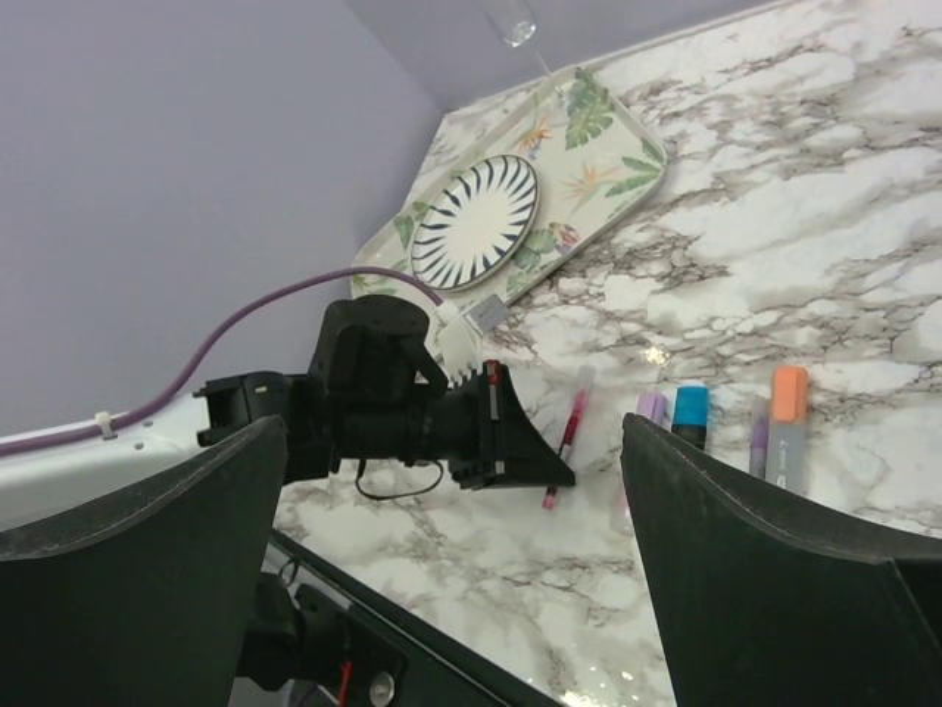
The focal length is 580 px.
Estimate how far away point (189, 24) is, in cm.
71.2
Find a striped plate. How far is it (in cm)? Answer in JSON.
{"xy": [479, 220], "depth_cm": 74.7}
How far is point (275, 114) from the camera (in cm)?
79.9
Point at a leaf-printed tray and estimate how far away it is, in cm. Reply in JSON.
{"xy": [596, 161], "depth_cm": 67.1}
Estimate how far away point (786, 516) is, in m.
0.082
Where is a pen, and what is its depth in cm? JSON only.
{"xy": [789, 382], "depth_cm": 41.6}
